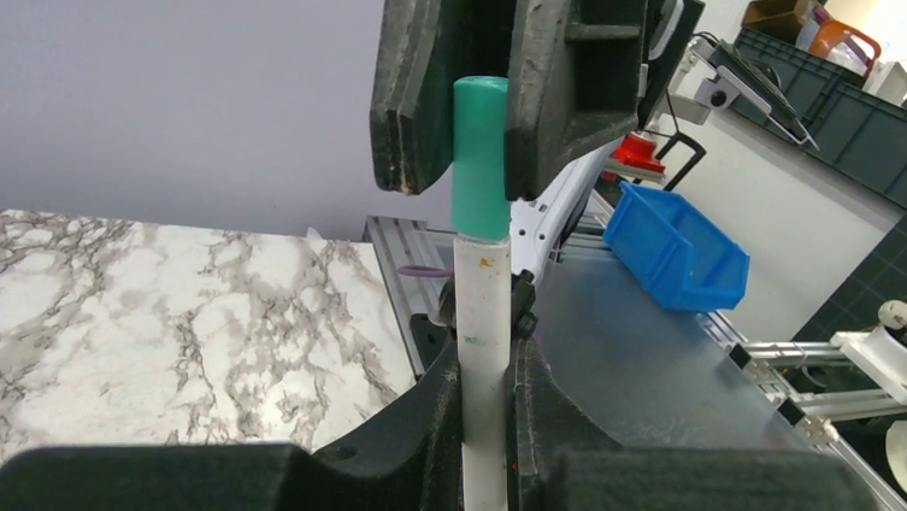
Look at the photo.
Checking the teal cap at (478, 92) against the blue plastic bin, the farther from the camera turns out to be the blue plastic bin.
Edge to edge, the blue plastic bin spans 10.2 inches.
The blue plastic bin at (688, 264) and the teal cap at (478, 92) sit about 29.4 inches from each other.
